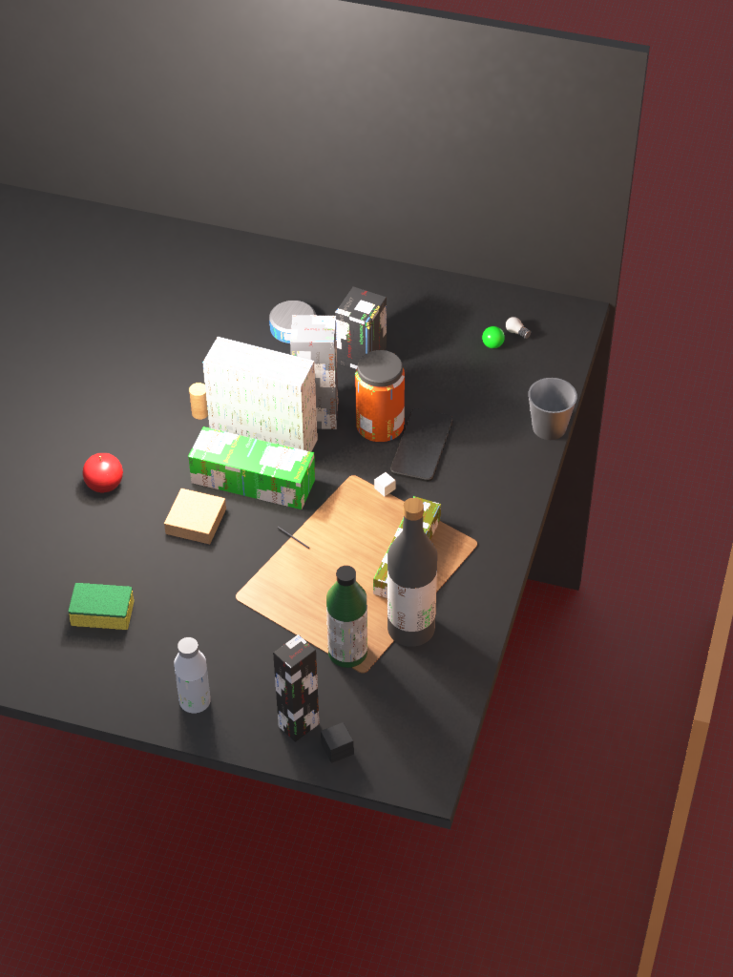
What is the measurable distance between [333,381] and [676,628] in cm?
123.9

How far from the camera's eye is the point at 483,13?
5.57 m

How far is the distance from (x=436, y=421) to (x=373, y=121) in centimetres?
54.6

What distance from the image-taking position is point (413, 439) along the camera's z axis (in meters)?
3.29

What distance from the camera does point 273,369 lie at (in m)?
3.14

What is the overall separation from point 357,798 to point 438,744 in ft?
0.50

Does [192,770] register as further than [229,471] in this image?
Yes

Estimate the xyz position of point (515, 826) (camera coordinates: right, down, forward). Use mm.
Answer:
(298, 675, 3791)

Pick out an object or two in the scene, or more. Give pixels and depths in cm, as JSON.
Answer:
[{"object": "sponge", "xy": [101, 606], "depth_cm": 302.3}, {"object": "bulb", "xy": [517, 327], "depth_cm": 345.1}]

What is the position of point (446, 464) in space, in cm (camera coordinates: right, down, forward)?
(13.7, -4.2, 326.6)

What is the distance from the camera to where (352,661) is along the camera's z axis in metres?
2.98

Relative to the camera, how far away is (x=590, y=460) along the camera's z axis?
3.86m

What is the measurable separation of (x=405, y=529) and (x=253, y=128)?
0.99 metres

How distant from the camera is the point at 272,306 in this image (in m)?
3.52

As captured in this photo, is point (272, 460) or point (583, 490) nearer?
point (272, 460)

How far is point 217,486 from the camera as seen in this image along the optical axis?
322.5cm

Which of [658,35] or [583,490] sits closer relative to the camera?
[583,490]

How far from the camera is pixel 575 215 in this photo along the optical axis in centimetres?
339.2
